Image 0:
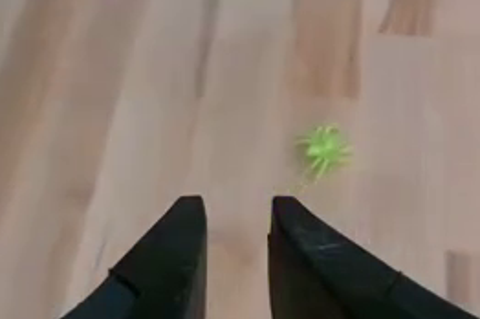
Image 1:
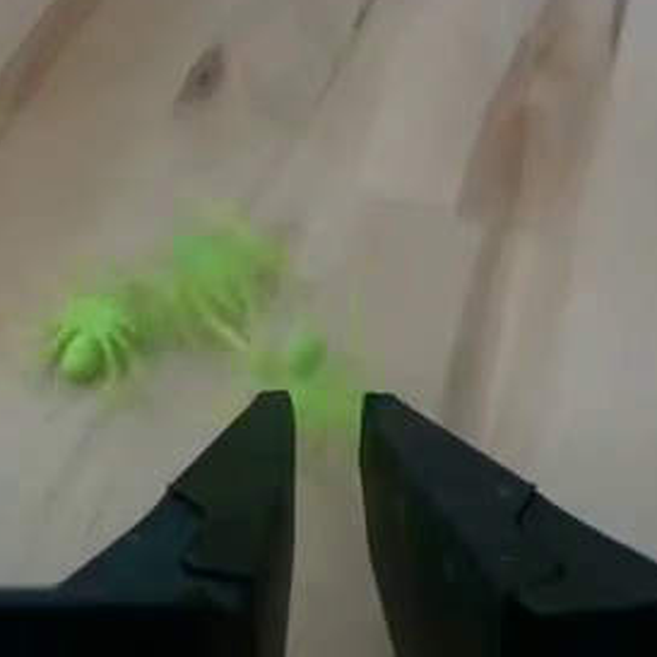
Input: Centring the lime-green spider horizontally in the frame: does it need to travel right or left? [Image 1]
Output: Right.
